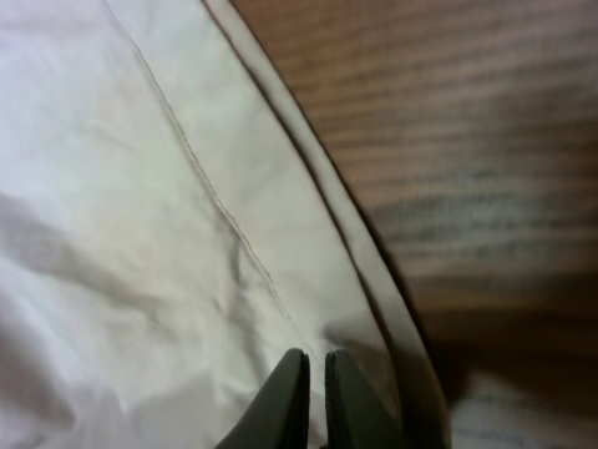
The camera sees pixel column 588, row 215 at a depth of 7.9 cm.
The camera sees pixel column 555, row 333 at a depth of 8.5 cm.
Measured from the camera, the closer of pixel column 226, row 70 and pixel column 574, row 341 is pixel column 574, row 341.
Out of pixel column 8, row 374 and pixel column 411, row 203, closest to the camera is pixel column 411, row 203.
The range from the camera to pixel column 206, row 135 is 13.0 cm.
